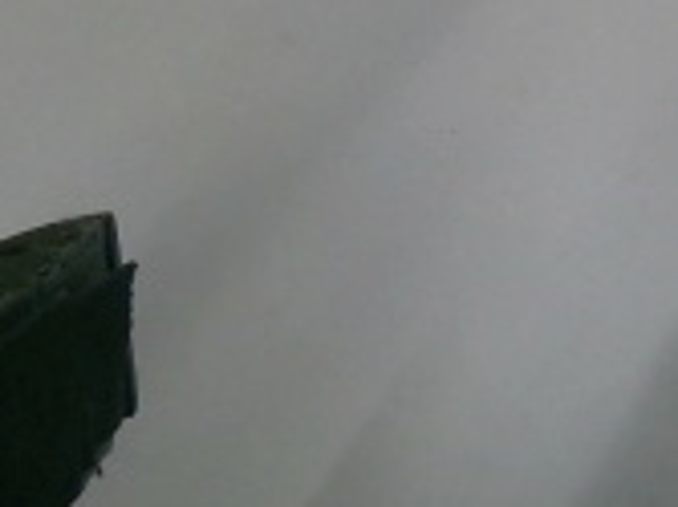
Input: What's the straight distance from point (196,419) over to point (464,229)? Measure in millimetres. A rough figure will do. Digits only.
Output: 54
Input: Find the depth of point (375,87). Measure in millimetres. A rough figure will do. Digits only.
Output: 169
Input: Please estimate how far point (79,363) lies from point (286,391). Measure in millimetres. A rough figure will do. Digits only.
Output: 63
Input: From this vantage point, how far off is point (196,419)? Measure in millimetres. A rough figure will do. Digits only.
Output: 142
